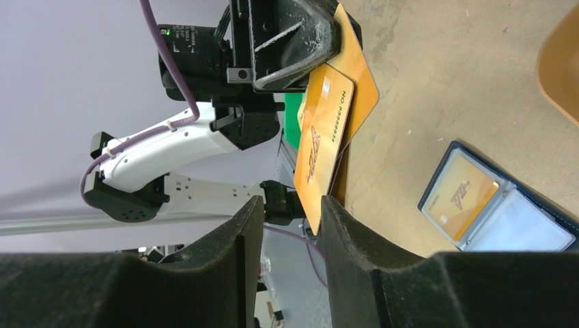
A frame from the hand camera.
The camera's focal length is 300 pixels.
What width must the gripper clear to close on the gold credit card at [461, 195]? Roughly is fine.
5 cm
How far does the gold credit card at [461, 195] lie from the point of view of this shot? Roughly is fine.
The depth is 32 cm.
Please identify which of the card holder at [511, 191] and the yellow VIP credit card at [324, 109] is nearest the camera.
It's the yellow VIP credit card.
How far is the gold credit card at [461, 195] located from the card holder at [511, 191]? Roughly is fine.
~5 cm
